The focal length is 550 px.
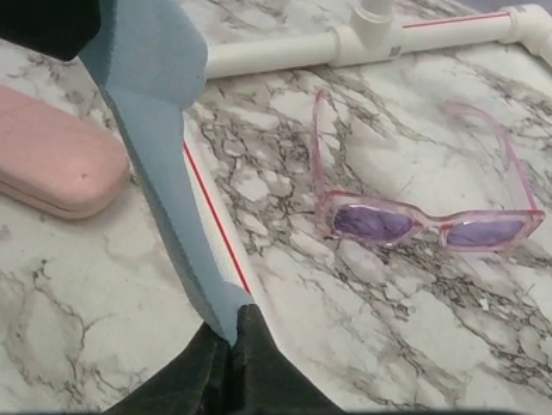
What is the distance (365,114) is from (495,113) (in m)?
0.120

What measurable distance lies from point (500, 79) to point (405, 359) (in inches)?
12.34

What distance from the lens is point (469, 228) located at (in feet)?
1.166

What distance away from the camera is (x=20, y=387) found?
0.907 ft

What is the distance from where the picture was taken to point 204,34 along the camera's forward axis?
0.493 meters

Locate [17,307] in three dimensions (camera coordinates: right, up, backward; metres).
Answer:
(-0.147, -0.057, -0.305)

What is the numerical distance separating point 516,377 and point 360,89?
0.263 m

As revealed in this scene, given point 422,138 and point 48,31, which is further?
point 422,138

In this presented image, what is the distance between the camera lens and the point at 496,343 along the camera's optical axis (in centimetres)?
33.8

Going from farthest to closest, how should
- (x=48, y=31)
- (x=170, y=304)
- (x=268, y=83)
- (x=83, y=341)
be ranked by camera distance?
(x=268, y=83), (x=170, y=304), (x=83, y=341), (x=48, y=31)

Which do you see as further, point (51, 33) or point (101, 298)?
point (101, 298)

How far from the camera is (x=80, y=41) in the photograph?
119 millimetres

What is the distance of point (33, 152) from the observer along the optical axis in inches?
13.08

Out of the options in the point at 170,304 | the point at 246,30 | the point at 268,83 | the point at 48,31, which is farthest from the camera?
the point at 246,30

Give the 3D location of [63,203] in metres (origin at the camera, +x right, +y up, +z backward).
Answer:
(-0.127, 0.002, -0.326)

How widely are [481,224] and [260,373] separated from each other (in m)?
0.290

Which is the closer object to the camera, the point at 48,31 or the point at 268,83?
the point at 48,31

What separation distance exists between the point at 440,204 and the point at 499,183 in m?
0.059

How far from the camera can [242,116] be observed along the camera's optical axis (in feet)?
1.422

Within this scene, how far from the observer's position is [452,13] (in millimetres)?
585

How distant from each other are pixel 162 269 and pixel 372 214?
0.134 metres

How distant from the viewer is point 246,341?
0.369 ft

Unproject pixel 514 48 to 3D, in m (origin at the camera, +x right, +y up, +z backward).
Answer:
(0.234, 0.155, -0.556)
